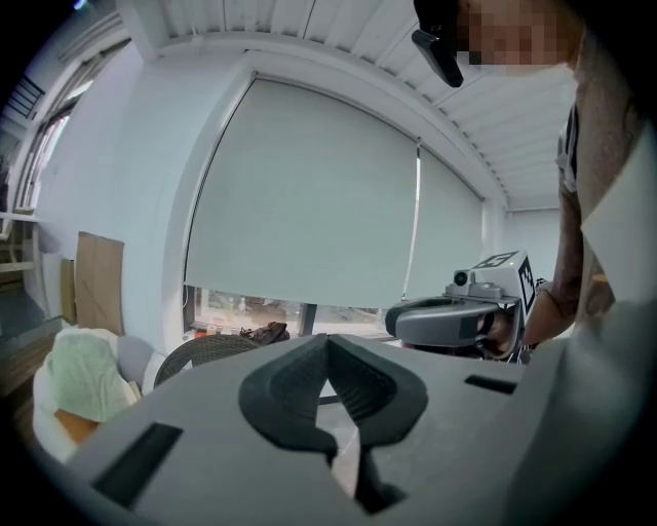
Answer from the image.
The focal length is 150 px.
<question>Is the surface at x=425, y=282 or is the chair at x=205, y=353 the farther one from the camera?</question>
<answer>surface at x=425, y=282</answer>
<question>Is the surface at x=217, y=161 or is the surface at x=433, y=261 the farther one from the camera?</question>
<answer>surface at x=433, y=261</answer>
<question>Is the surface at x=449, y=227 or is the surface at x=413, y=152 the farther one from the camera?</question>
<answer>surface at x=449, y=227</answer>
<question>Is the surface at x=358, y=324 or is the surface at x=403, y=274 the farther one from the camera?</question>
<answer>surface at x=358, y=324</answer>
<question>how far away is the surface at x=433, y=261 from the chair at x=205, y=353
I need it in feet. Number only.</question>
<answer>6.4</answer>
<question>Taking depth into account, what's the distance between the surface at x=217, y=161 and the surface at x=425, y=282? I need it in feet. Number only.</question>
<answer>6.7</answer>
